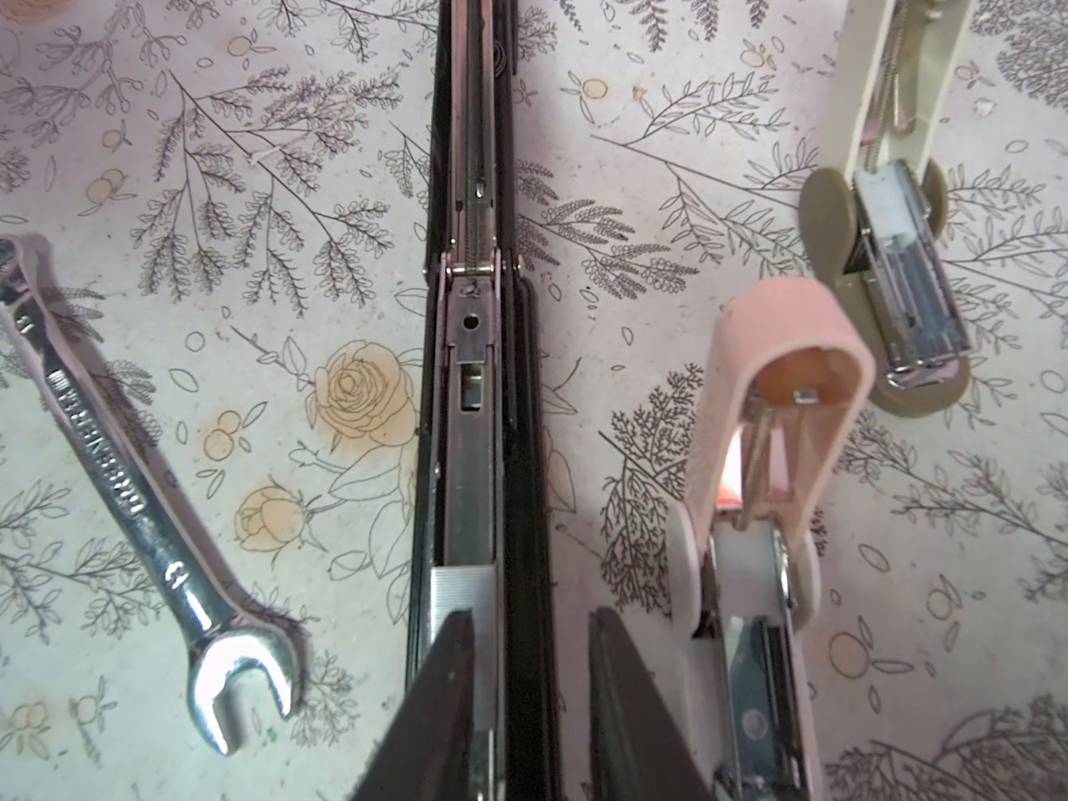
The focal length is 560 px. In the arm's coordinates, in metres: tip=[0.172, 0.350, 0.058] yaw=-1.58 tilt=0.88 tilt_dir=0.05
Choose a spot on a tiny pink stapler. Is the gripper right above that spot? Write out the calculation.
Tiny pink stapler: at (790, 369)
Spot straight below the gripper: (532, 631)
Gap right in the image ~ 0.044 m
Gap up in the image ~ 0.038 m
Image right, in the arm's axes = (cos(yaw), sin(yaw)) = (cos(-1.58), sin(-1.58)) = (-0.009, -1.000)
Image up, in the arm's axes = (-sin(yaw), cos(yaw)) = (1.000, -0.009)
Move = gap right * image right + gap up * image up = 0.044 * (-0.009, -1.000) + 0.038 * (1.000, -0.009) = (0.038, -0.044) m
Target = tip + move = (0.172, 0.350) + (0.038, -0.044) = (0.210, 0.306) m
Length of the move = sqrt(0.038**2 + (-0.044)**2) = 0.058 m
Lined up (within 0.02 m)? 0.058 >= 0.02, so no
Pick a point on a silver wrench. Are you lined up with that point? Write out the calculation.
Silver wrench: at (236, 640)
Spot straight below the gripper: (532, 631)
Gap right in the image ~ -0.074 m
Gap up in the image ~ -0.003 m
Image right, in the arm's axes = (cos(yaw), sin(yaw)) = (cos(-1.58), sin(-1.58)) = (-0.009, -1.000)
Image up, in the arm's axes = (-sin(yaw), cos(yaw)) = (1.000, -0.009)
Move = gap right * image right + gap up * image up = -0.074 * (-0.009, -1.000) + (-0.003) * (1.000, -0.009) = (-0.002, 0.074) m
Target = tip + move = (0.172, 0.350) + (-0.002, 0.074) = (0.170, 0.424) m
Length of the move = sqrt((-0.002)**2 + 0.074**2) = 0.074 m
Lined up (within 0.02 m)? 0.074 >= 0.02, so no
